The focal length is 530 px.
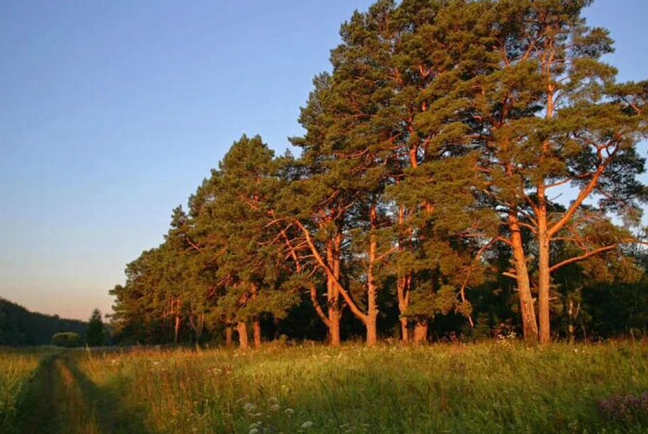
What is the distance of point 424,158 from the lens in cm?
2466

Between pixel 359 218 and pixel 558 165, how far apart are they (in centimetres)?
1302

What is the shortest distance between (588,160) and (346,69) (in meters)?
11.4

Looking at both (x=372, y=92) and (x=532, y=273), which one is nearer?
(x=372, y=92)

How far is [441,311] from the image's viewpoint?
22.7 metres

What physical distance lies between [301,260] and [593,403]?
84.5 feet

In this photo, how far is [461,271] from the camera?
22.7 meters

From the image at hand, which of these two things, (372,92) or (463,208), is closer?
(463,208)

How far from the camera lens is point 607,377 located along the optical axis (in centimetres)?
957

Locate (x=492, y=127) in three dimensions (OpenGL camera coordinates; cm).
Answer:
(719, 384, -2268)

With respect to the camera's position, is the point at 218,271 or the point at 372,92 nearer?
the point at 372,92

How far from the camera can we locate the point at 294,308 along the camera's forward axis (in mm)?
49519

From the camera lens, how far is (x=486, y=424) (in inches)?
285

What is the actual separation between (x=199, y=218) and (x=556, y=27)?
31035mm

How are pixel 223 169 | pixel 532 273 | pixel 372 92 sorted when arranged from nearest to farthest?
pixel 372 92 < pixel 532 273 < pixel 223 169

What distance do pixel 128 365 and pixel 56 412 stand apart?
7.94 metres

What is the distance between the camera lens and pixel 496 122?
22548 mm

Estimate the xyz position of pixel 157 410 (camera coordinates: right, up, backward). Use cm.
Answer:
(-324, -376, -1042)

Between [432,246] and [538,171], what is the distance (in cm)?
537

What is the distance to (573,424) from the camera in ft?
21.8

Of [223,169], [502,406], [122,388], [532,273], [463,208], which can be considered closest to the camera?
[502,406]

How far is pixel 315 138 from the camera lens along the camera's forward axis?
28.1m

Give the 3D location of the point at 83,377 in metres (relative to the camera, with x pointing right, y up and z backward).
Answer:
(-9.41, -6.27, -21.06)
